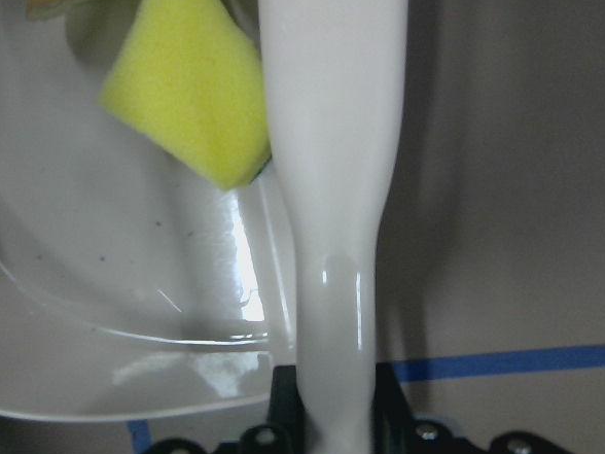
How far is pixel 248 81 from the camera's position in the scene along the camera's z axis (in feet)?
0.491

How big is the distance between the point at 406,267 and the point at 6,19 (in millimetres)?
185

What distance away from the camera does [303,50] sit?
0.129 meters

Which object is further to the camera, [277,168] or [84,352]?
[84,352]

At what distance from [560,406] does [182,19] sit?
206mm

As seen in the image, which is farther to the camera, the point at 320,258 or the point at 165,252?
the point at 165,252

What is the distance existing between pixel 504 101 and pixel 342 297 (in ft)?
0.320

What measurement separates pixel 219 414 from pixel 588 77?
0.200m

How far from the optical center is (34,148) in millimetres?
194

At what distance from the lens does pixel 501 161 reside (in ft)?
0.588

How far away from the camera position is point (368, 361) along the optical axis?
140 mm

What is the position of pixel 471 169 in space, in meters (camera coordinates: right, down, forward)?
(0.064, -0.022, 0.181)

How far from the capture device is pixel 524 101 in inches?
6.82

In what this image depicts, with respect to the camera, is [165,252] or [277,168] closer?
[277,168]

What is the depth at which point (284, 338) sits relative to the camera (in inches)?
7.86

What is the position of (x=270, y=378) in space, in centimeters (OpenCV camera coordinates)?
(-1.3, 6.2, 19.5)

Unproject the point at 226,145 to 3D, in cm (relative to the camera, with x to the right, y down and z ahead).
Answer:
(-2.5, -2.7, 15.5)

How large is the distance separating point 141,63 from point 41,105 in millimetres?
65

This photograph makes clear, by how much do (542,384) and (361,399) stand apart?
0.332 feet

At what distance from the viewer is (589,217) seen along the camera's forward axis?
0.181 meters

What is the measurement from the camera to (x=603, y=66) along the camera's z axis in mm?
167
